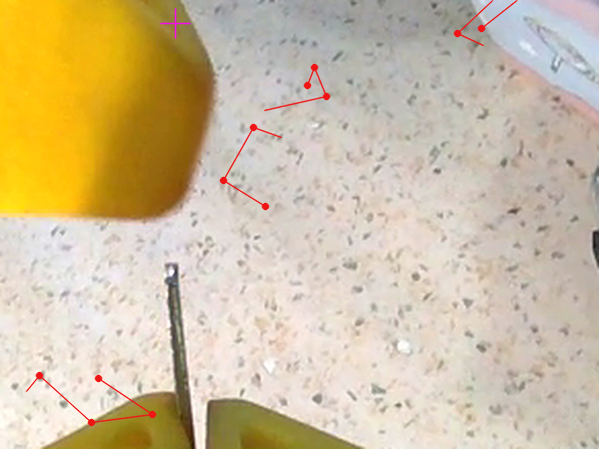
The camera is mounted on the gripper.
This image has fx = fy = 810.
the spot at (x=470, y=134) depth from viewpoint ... 0.242 m
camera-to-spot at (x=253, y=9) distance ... 0.306 m
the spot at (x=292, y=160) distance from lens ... 0.269 m
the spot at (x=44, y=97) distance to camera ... 0.076 m
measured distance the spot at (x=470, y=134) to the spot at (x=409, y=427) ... 0.085 m
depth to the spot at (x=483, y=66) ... 0.249 m
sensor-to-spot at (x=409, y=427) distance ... 0.218 m
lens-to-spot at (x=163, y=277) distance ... 0.275 m
